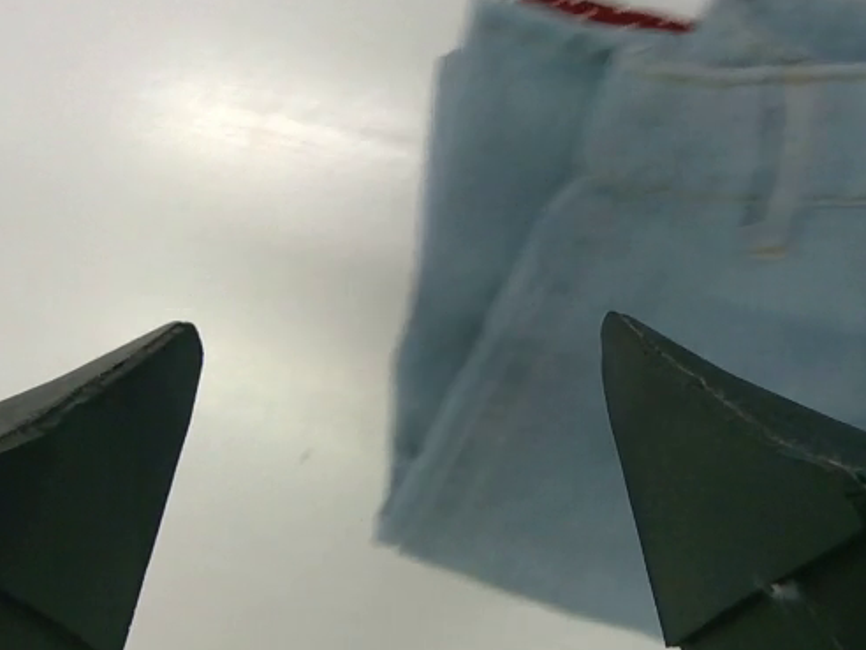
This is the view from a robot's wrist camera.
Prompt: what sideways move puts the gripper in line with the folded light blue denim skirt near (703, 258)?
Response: 10.6 centimetres to the right.

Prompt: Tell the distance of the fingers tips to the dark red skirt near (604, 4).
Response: About 18.3 centimetres.

